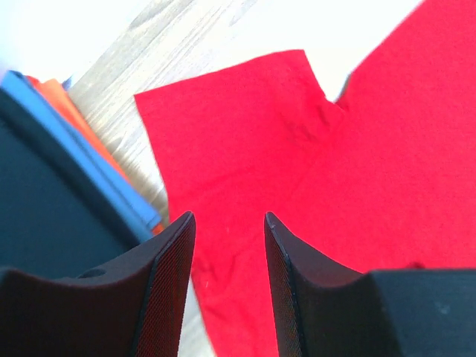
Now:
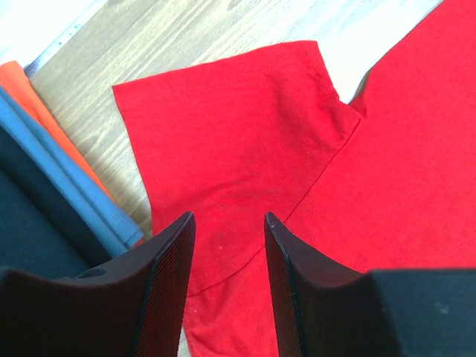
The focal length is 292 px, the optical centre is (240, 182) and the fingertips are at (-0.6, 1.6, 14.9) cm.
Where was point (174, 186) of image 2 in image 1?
[186, 178]
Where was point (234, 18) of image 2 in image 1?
[234, 33]
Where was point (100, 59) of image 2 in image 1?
[123, 73]
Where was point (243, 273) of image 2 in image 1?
[248, 252]
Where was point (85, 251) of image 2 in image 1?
[115, 230]
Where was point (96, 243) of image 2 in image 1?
[122, 225]
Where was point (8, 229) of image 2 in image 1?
[55, 212]
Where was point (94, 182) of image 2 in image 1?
[121, 175]
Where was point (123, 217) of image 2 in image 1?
[145, 204]
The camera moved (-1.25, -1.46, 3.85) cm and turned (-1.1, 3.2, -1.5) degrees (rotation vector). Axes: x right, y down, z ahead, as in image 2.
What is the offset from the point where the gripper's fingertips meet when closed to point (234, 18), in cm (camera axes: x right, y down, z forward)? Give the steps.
Same point in image 1: (234, 33)
Lens distortion: small, but the shift is too small to rely on once the turn is undone
Depth by eye ≈ 22.7 cm
Right of the camera ≈ -0.4 cm
Down from the camera ≈ -12.9 cm
Offset = (right, down, depth) − fingertips = (-0.4, -12.9, 22.7) − (-0.6, 1.6, 14.9) = (0.2, -14.5, 7.8) cm
Would the fingertips close on that exact spot? no
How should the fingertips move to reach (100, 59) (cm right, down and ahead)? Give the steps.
Same point in image 1: (123, 73)
Lens distortion: small
Corrected for the turn = (123, 73) rotated by (1.1, -3.2, 1.5) degrees = (106, 60)
Shift in x = 106 − 100 = 6 px, too small to triangulate
Depth by eye ≈ 23.3 cm
Right of the camera ≈ -11.3 cm
Down from the camera ≈ -10.0 cm
Offset = (right, down, depth) − fingertips = (-11.3, -10.0, 23.3) − (-0.6, 1.6, 14.9) = (-10.7, -11.6, 8.4) cm
Would the fingertips close on that exact spot? no
